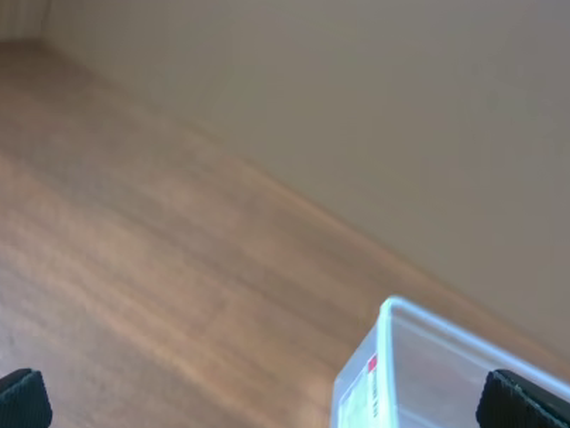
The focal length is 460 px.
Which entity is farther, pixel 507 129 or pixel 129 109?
pixel 129 109

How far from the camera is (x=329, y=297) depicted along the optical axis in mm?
508

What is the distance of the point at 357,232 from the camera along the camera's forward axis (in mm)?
672

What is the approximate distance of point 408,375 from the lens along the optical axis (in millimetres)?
399

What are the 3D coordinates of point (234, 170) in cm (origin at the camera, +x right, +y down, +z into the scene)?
(-7.2, -6.2, 65.2)

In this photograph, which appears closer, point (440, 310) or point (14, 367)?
point (14, 367)

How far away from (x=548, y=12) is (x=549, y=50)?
4.1 centimetres

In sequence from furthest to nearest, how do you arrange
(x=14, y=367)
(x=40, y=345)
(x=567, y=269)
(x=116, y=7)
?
(x=116, y=7)
(x=567, y=269)
(x=40, y=345)
(x=14, y=367)

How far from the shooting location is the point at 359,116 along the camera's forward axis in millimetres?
624

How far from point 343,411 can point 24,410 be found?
301 millimetres

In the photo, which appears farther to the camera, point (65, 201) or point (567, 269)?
point (567, 269)

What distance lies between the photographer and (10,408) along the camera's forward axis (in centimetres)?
7.9

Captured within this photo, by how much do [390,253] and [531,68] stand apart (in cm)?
29.0

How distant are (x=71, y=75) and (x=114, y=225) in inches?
12.98

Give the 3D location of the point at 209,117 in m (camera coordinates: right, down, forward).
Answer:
(-0.113, -0.142, 0.682)

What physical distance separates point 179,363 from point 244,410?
0.199 feet

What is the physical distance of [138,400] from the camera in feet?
1.005

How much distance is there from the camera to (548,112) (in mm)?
564

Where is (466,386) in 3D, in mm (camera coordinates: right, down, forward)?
(159, 151, 401)

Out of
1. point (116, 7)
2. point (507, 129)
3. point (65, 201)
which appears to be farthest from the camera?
point (116, 7)

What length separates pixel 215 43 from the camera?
0.641m

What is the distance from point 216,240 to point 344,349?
0.575 feet

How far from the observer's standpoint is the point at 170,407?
1.028 feet
